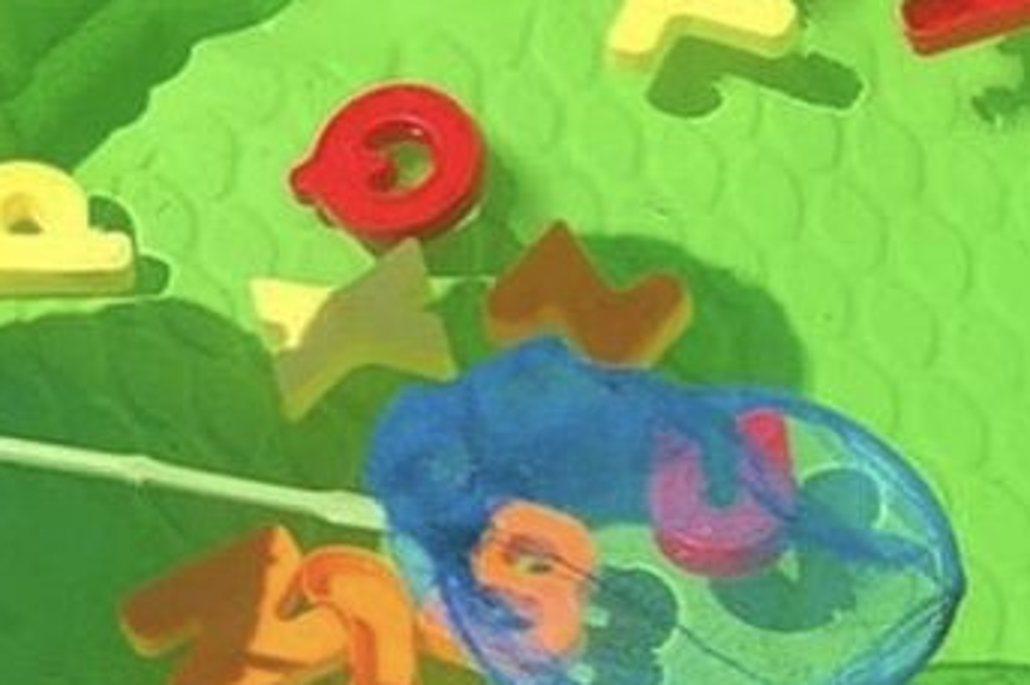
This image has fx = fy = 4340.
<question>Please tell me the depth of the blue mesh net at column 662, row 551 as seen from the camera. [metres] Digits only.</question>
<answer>1.65</answer>
